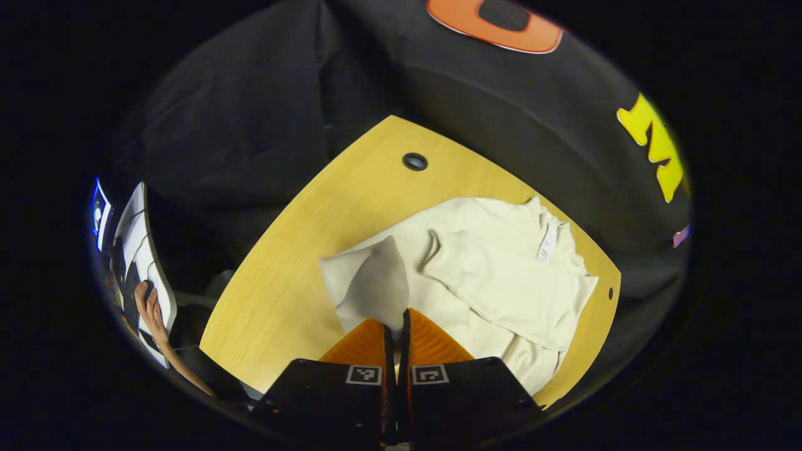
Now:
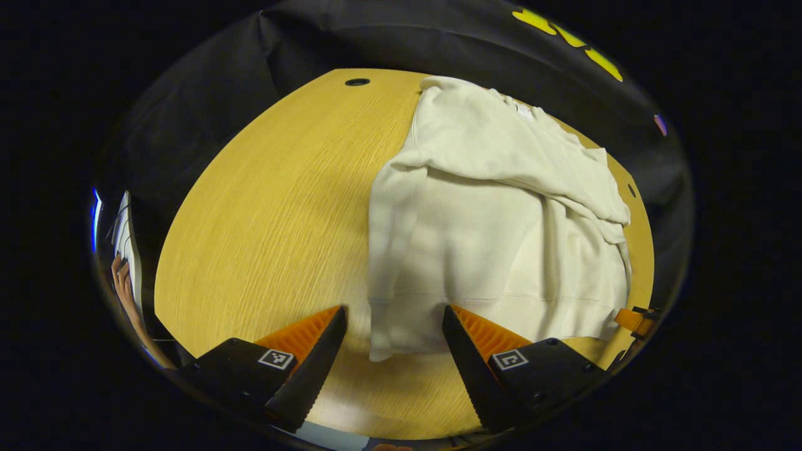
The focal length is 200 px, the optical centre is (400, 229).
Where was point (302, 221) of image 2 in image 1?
hidden
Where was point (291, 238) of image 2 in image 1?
hidden
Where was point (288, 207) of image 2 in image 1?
hidden
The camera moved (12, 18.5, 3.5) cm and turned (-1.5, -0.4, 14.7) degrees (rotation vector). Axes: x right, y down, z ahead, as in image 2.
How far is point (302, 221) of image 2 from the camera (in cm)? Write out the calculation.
Match in image 1: hidden, so can't triangulate
Depth by eye ≈ 18.1 cm
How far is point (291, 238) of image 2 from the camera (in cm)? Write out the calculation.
Match in image 1: hidden, so can't triangulate
Depth by eye ≈ 17.3 cm
